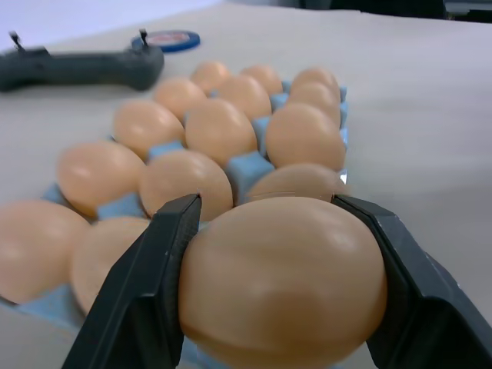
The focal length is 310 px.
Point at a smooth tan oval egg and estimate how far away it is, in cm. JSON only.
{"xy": [282, 280], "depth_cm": 6.1}
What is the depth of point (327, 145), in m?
0.161
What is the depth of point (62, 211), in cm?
14.0
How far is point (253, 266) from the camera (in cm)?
6.4
